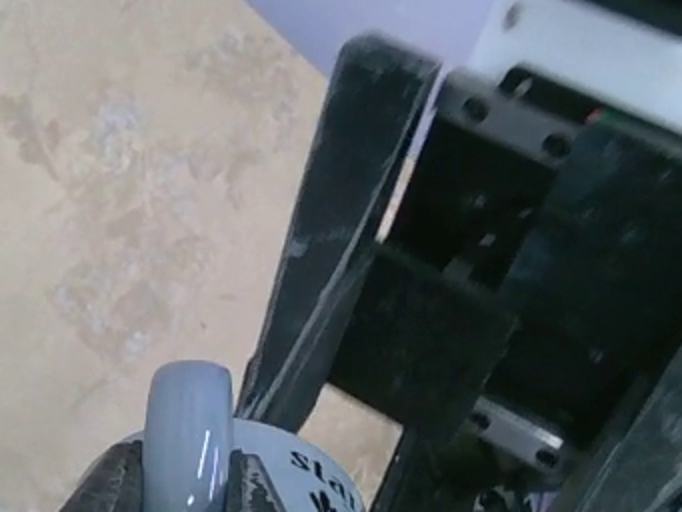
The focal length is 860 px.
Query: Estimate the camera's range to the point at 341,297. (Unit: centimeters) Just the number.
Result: 20.1
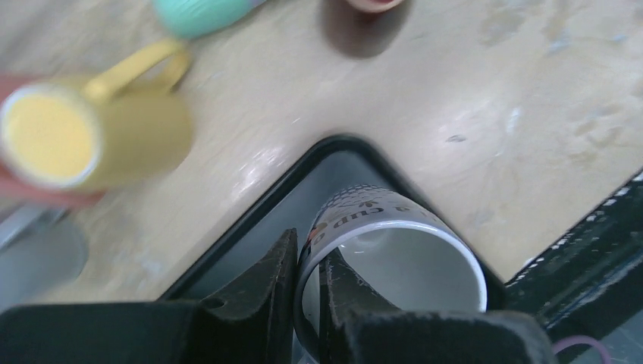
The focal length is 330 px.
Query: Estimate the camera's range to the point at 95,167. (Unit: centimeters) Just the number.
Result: 18.1
